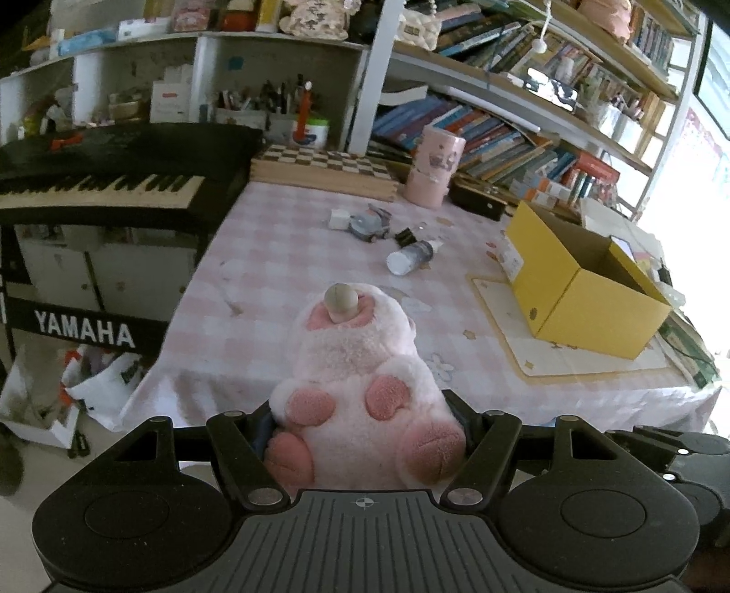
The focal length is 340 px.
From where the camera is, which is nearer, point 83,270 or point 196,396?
point 196,396

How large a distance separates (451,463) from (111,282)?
48.13 inches

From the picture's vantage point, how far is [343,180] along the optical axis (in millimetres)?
608

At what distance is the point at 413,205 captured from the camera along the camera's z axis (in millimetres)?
668

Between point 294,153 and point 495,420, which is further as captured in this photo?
point 294,153

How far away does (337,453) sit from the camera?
3.99 inches

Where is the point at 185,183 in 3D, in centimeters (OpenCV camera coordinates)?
(-31.2, -22.5, 49.6)

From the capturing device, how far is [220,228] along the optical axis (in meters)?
0.444

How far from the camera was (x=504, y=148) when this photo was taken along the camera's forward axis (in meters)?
0.800

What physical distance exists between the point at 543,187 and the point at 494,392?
75.9cm

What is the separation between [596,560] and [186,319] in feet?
1.140

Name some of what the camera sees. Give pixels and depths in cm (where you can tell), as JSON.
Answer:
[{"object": "pink plush toy", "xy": [361, 365], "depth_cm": 11.3}, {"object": "black clip", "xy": [404, 236]}, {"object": "pink canister", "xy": [436, 167], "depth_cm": 61.9}, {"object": "black Yamaha keyboard", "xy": [101, 183], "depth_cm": 45.5}, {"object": "chessboard box", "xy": [324, 171], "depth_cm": 59.5}]

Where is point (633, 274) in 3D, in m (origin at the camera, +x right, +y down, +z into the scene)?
(0.476, -0.071, 0.471)

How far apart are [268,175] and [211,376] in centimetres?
44.8

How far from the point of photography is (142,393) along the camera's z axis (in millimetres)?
269

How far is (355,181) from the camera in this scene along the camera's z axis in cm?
61.2

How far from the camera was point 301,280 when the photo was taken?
15.50 inches

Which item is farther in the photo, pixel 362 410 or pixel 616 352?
pixel 616 352
